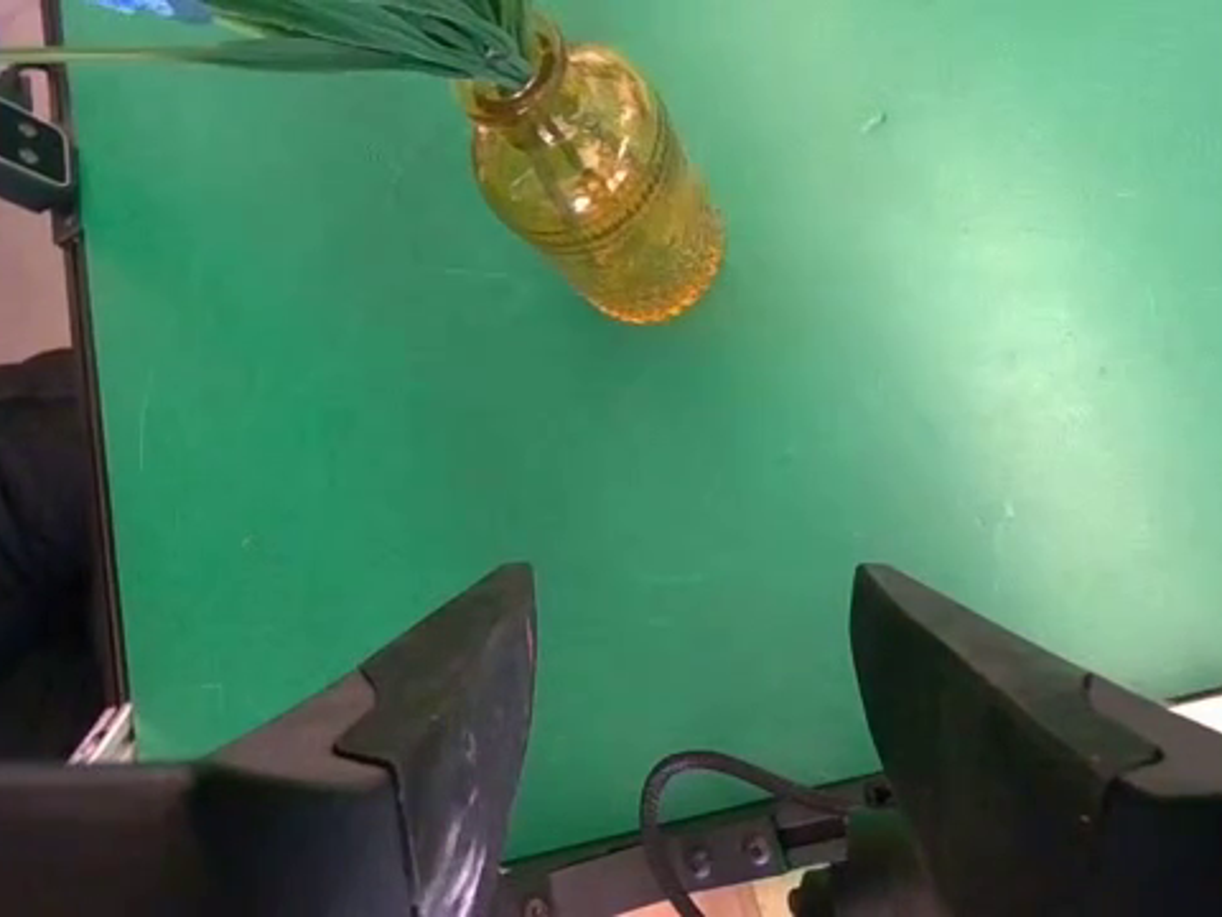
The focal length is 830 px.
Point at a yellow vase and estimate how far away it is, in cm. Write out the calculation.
Position in the image: (589, 179)
Edges: (525, 239), (665, 117)
Apparent span = √((665 - 525)² + (239 - 117)²) = 186 px
Real span ≈ 5.5 cm
Depth = focal length · real span / apparent span = 830 · 5.5 / 186 = 24.5 cm
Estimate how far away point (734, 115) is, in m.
0.359
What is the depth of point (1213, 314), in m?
0.273
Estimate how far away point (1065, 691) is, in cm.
7.0
